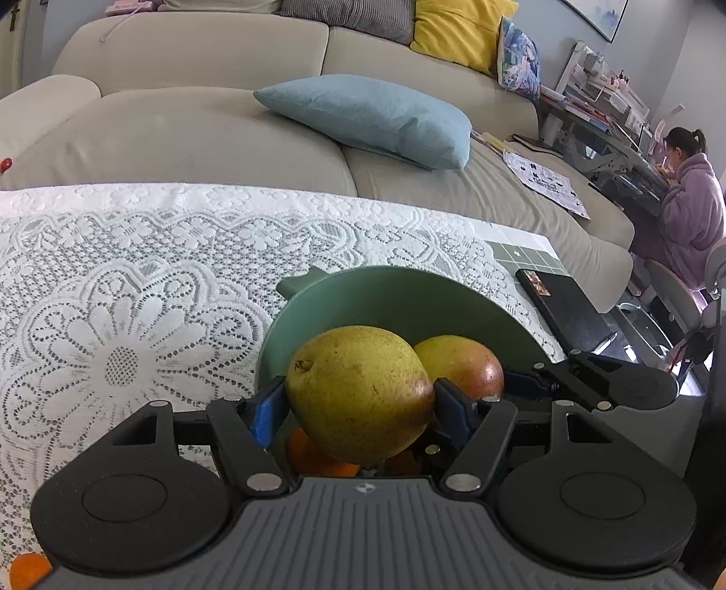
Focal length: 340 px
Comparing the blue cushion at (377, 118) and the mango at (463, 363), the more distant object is the blue cushion.
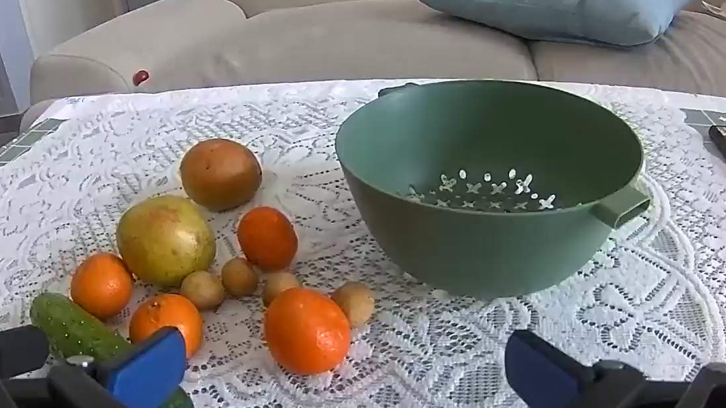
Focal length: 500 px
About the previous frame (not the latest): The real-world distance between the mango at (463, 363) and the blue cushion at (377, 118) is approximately 0.55 m.
